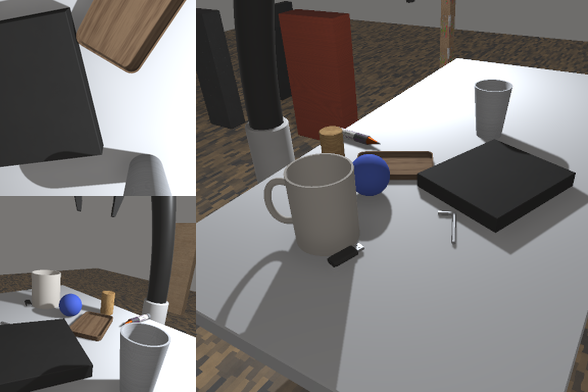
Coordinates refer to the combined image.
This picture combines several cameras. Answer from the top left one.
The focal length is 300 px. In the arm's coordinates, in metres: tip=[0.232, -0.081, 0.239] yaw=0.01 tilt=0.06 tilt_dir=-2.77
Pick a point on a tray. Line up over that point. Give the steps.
Tray: at (131, 18)
Going straight down, the gripper lands at: (124, 10)
Gap right in the picture ≈ 0.009 m
Gap up in the picture ≈ -0.008 m
Picture right, in the arm's axes = (cos(yaw), sin(yaw)) = (cos(0.01), sin(0.01)) = (1.000, 0.010)
Picture up, in the arm's axes = (-sin(yaw), cos(yaw)) = (-0.010, 1.000)
Move = gap right × picture right + gap up × picture up = 0.009 × (1.000, 0.010) + (-0.008) × (-0.010, 1.000) = (0.009, -0.008) m
Goal = tip + move = (0.232, -0.081) + (0.009, -0.008) = (0.241, -0.089) m
Length of the move = √(0.009² + (-0.008)²) = 0.012 m
Lined up before moving (within 0.02 m)? 0.012 < 0.02, so yes
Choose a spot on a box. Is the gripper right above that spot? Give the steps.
Box: at (22, 87)
Going straight down, the gripper lands at: (124, 10)
Gap right in the picture ≈ -0.124 m
Gap up in the picture ≈ -0.085 m
Picture right, in the arm's axes = (cos(yaw), sin(yaw)) = (cos(0.01), sin(0.01)) = (1.000, 0.010)
Picture up, in the arm's axes = (-sin(yaw), cos(yaw)) = (-0.010, 1.000)
Move = gap right × picture right + gap up × picture up = -0.124 × (1.000, 0.010) + (-0.085) × (-0.010, 1.000) = (-0.123, -0.086) m
Goal = tip + move = (0.232, -0.081) + (-0.123, -0.086) = (0.109, -0.167) m
Length of the move = √((-0.123)² + (-0.086)²) = 0.150 m
Lined up (within 0.02 m)? 0.150 ≥ 0.02, so no
